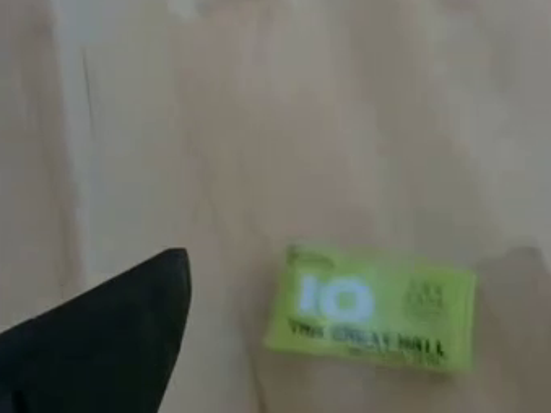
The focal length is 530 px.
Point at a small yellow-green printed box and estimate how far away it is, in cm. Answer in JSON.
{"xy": [374, 309], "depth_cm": 13.8}
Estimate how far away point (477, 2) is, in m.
0.184
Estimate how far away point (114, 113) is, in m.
0.188
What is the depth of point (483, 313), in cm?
14.9
